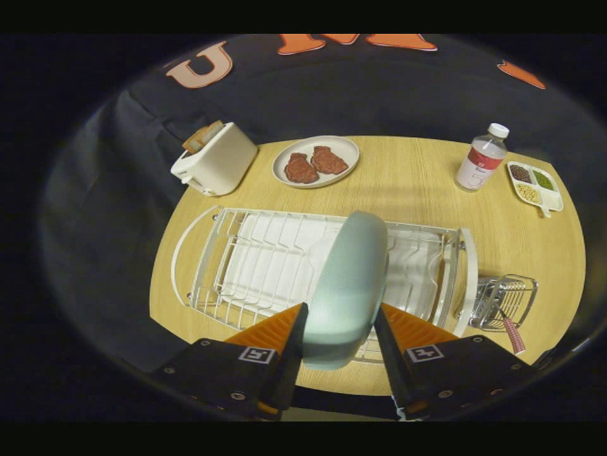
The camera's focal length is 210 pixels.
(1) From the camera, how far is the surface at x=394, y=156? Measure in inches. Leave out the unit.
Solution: 15.1
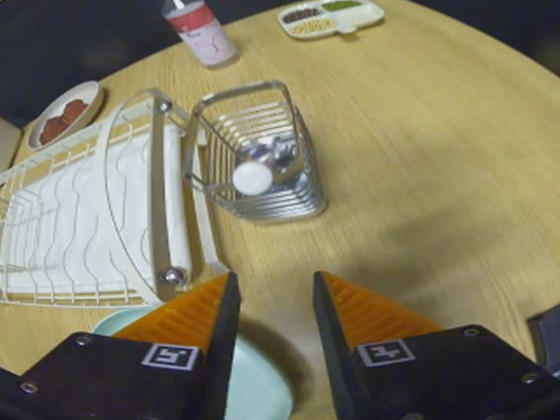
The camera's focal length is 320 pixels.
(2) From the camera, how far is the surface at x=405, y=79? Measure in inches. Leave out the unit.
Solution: 12.6
